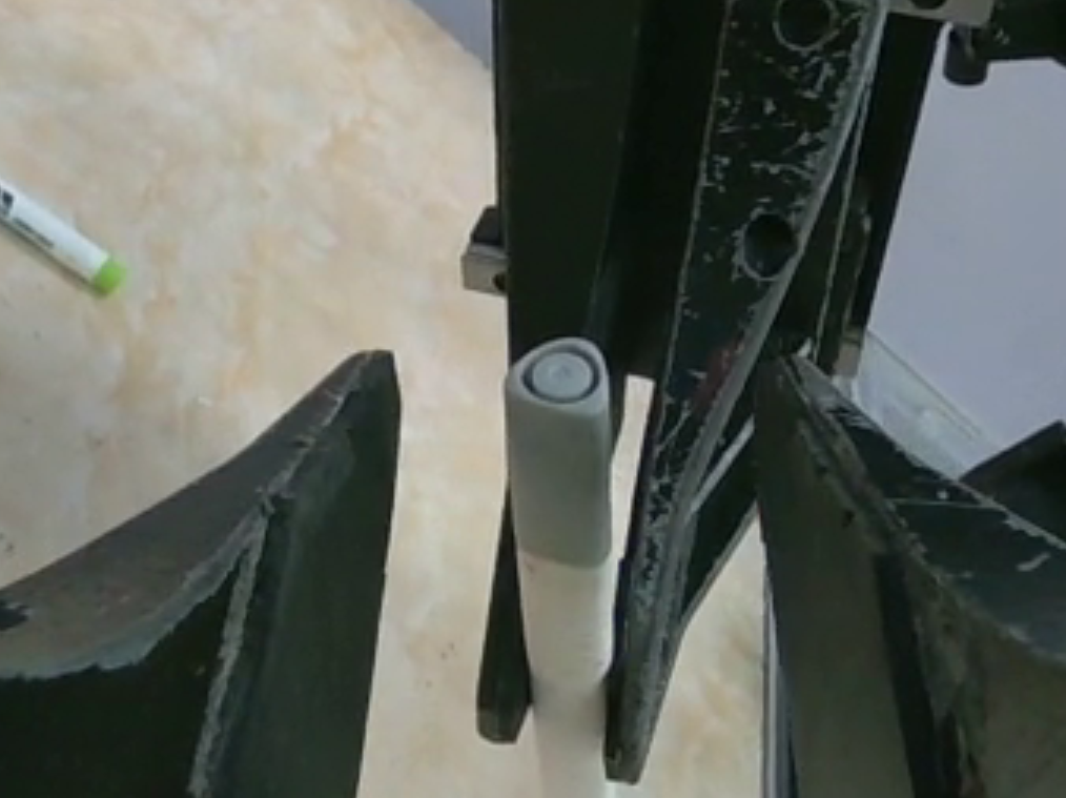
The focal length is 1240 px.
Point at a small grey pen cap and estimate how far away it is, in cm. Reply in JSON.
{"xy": [559, 383], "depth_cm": 14.1}
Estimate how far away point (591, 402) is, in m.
0.140
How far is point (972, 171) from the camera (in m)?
0.712
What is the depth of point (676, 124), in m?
0.184
